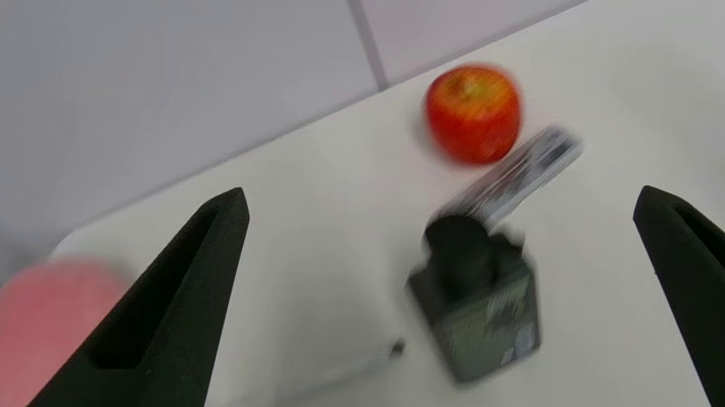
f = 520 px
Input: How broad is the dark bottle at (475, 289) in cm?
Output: Side to side, the width of the dark bottle at (475, 289) is about 5.9 centimetres.
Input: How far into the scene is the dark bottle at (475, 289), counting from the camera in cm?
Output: The dark bottle at (475, 289) appears at a camera distance of 26.0 centimetres.
